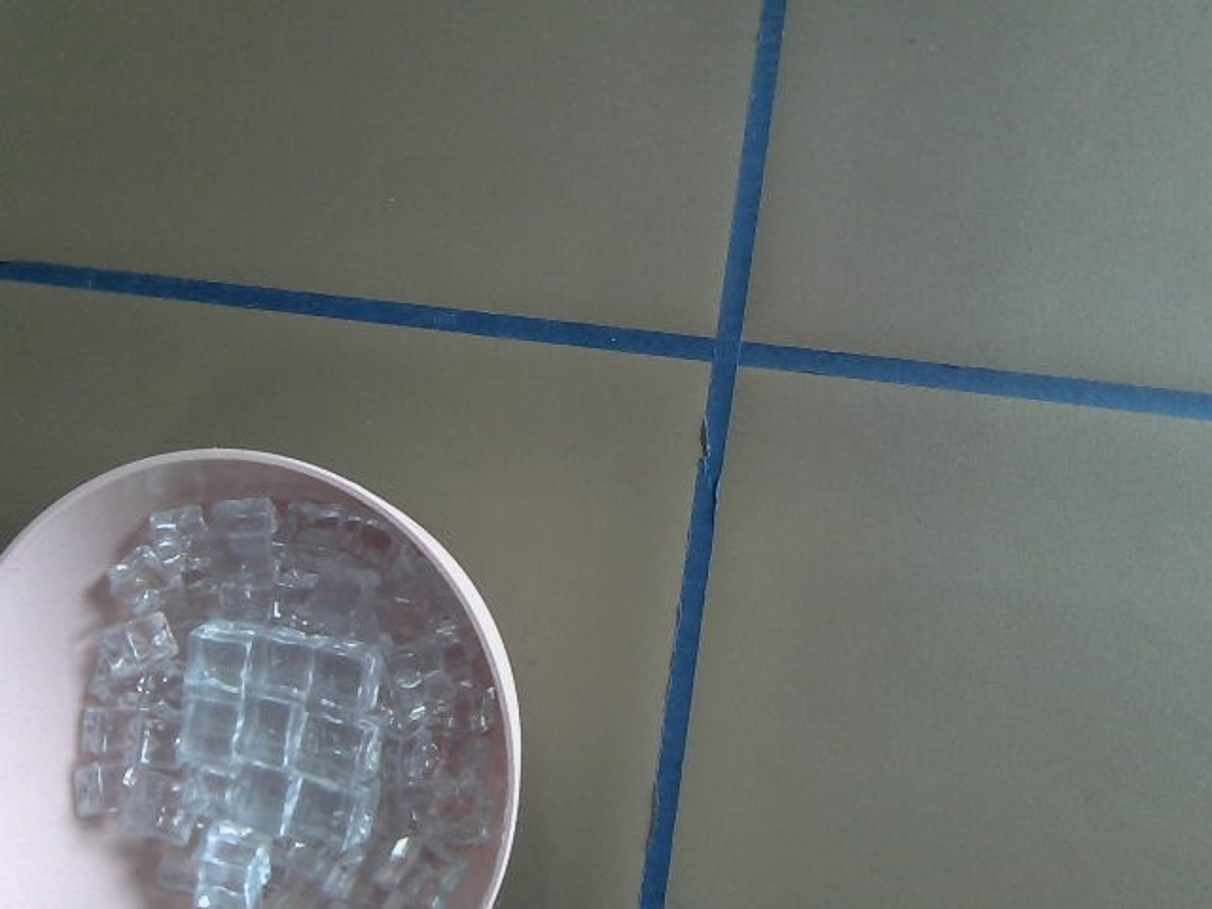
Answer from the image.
Looking at the picture, what's the actual width of the ice at (133, 644)? Give it in centimeters. Return JSON.
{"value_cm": 3}
In this picture, how far from the camera is the pink bowl? Give it in centimeters. Return JSON.
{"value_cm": 32}
How far would I have to move to get from the pink bowl at (65, 862) to the ice at (133, 644) in a straight line? Give it in centimeters. Return JSON.
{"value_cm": 8}
